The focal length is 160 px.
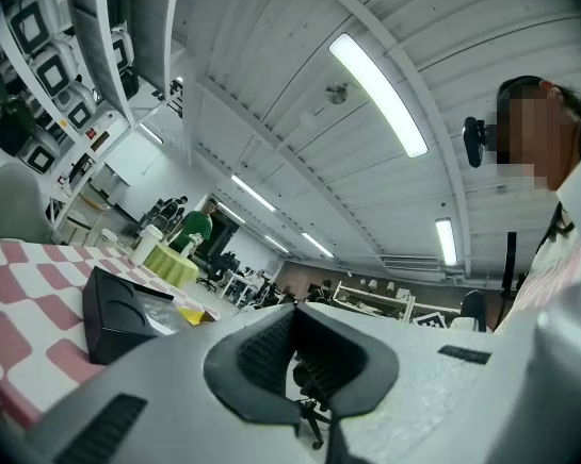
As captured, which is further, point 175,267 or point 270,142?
point 270,142

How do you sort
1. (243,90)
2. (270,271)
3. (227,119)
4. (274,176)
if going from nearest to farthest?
(243,90) < (227,119) < (274,176) < (270,271)

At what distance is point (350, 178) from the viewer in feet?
7.783

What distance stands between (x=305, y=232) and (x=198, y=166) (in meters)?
3.605

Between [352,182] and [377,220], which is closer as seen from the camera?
[352,182]

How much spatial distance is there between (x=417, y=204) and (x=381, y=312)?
8.476 ft

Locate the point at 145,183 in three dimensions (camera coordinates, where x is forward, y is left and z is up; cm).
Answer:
(340.0, 395.3, 128.6)

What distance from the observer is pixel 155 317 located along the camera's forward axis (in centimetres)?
27.5

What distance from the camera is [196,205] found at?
4.064 meters

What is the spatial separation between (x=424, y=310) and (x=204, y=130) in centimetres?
621.5

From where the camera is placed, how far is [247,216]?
4.941 metres

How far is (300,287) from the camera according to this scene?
4846mm

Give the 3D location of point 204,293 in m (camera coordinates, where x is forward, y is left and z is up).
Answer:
(3.560, 2.109, -1.517)

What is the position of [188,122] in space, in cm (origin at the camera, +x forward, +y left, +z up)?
(257.6, 211.2, 223.0)

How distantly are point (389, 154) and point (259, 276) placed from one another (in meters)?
4.126

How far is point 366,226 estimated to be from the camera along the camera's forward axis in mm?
3211

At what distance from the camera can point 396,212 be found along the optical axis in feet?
8.004

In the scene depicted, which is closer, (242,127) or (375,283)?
(242,127)

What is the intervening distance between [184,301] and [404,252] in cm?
409.2

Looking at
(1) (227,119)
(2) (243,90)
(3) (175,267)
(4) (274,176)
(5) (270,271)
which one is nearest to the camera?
(3) (175,267)

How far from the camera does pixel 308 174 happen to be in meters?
2.623

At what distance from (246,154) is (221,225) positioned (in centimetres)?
250.4

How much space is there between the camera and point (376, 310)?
131.43 inches
